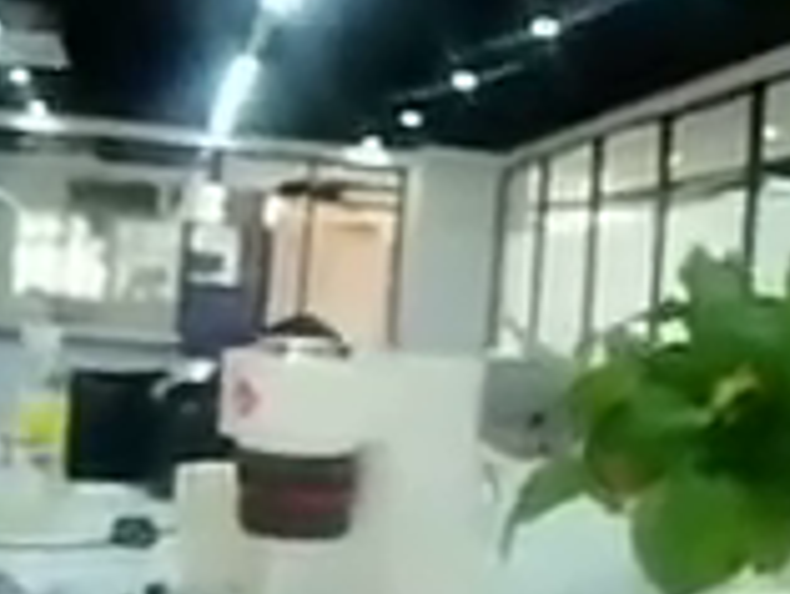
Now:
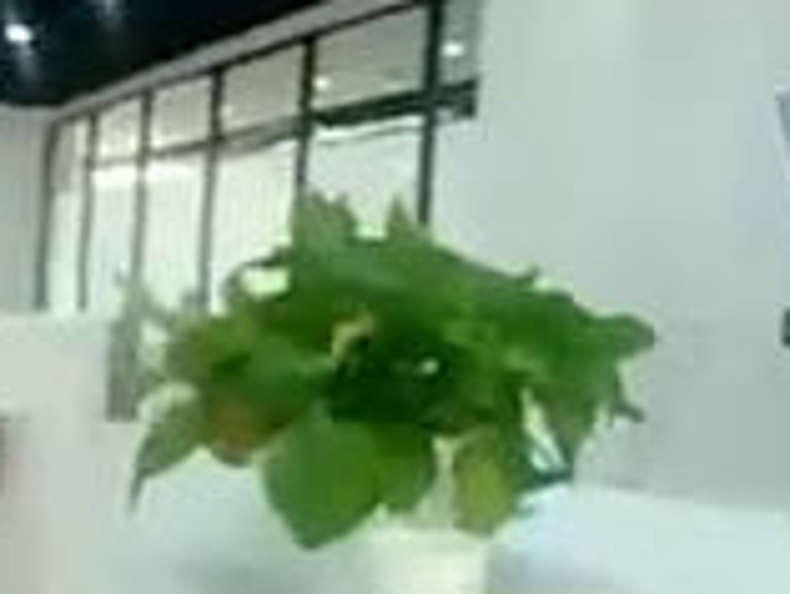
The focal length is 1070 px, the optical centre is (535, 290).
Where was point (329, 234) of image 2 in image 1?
[723, 287]
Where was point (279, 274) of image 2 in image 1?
[669, 325]
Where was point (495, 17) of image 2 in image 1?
out of view
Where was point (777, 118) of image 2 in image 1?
out of view
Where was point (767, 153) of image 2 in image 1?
out of view
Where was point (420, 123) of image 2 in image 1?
out of view
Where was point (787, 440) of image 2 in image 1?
out of view
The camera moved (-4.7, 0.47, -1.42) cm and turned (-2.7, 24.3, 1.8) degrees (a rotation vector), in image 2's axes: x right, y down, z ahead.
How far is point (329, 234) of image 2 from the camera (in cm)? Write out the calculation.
Match in image 1: (723, 287)
Lens distortion: small
Corrected for the turn = (723, 287) rotated by (2.7, -24.3, -1.8) degrees = (260, 237)
Disparity in x = 260 - 329 = -69 px
Pixels from centre = 260 - 535 = -275 px
Depth = (focal length × move right - pixels from centre × move ahead) / disparity = (1070 × (-4.7) - (-275) × (-1.42)) / (-69) = (-5029 - 390.5) / (-69) = -5419.5 / (-69) = 78.5 cm
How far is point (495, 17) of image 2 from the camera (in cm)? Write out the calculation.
Match in image 1: out of view, so can't triangulate
Depth ≈ 369.8 cm
